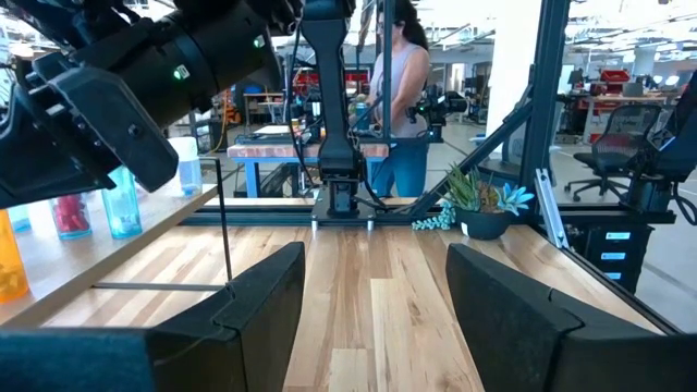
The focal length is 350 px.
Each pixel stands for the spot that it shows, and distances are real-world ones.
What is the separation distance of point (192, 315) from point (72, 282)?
0.714 ft

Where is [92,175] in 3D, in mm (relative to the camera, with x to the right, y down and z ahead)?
(-142, -13, 191)

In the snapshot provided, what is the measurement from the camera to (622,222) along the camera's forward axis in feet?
2.21

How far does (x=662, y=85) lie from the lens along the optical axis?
393.4 cm

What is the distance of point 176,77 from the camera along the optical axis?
204mm

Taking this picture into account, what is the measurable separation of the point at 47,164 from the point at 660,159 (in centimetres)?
85.1

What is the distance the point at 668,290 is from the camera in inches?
76.48

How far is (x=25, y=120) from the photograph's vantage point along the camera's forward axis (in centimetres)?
17.5

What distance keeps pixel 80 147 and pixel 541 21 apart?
2.197 feet

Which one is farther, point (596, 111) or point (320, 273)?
point (596, 111)

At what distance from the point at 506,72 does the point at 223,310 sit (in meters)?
4.01

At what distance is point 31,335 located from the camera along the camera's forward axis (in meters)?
0.03

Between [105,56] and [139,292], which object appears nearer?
[105,56]

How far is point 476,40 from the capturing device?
367.1 centimetres

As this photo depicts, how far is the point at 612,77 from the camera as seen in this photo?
156.07 inches

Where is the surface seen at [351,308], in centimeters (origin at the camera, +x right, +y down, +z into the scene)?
(0.0, 13.6, 43.6)

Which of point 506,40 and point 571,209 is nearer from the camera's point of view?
point 571,209

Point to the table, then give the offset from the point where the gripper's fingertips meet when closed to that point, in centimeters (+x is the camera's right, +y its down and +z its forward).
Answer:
[365, 283], offset (1.0, 9.9, 38.3)
